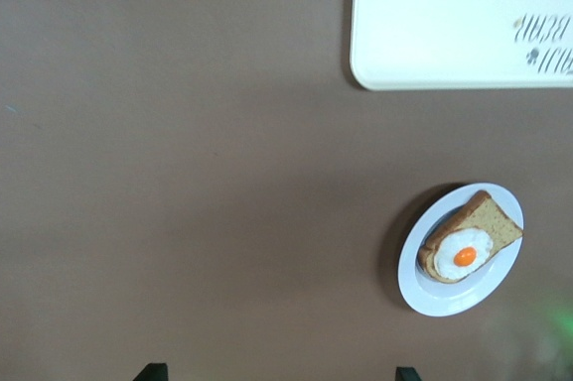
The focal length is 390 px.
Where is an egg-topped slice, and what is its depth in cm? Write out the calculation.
Position in the image: (464, 252)
Opposite edges: (436, 269), (488, 235)
Span in pixels = √((488 − 436)² + (269 − 235)²) = 62 px
Physical span ≈ 8.9 cm
Distance from the camera = focal length × physical span ÷ span in pixels = 390 × 8.9 ÷ 62 = 56.0 cm
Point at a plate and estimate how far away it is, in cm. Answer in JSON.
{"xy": [433, 298], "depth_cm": 60.0}
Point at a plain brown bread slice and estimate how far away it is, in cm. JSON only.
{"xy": [481, 212], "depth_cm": 53.2}
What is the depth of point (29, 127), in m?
0.363
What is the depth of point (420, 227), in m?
0.525
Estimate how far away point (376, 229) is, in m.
0.544
